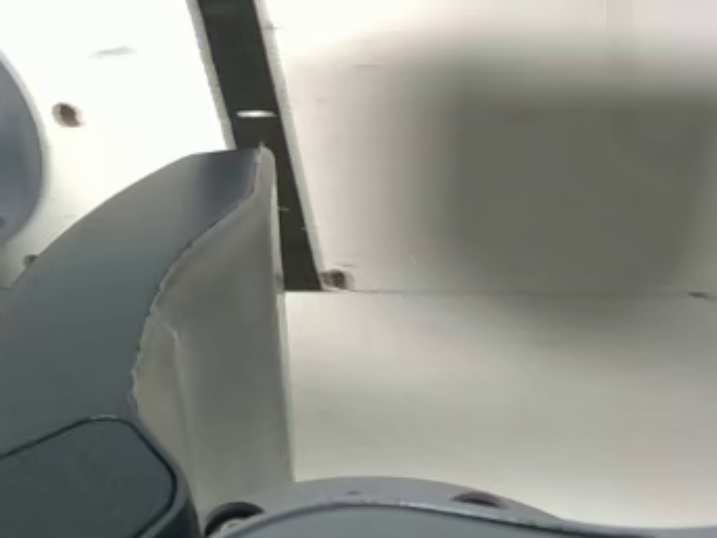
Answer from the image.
<question>Give me the range from the camera to the strip at <230, 21>. Reply in plain English.</question>
<answer>The range from the camera to the strip at <230, 21> is 22.3 cm.</answer>
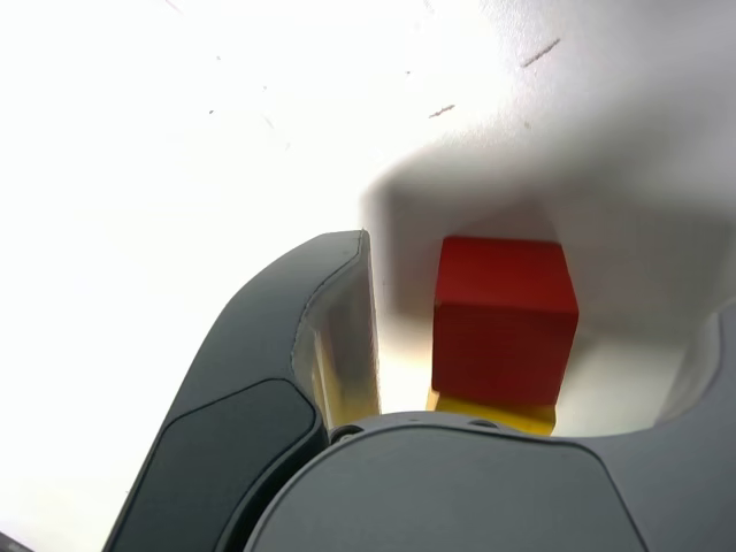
<question>Give me the range from the camera to the red cube at <505, 316>. Reply in plain English.</question>
<answer>The range from the camera to the red cube at <505, 316> is 13.0 cm.</answer>
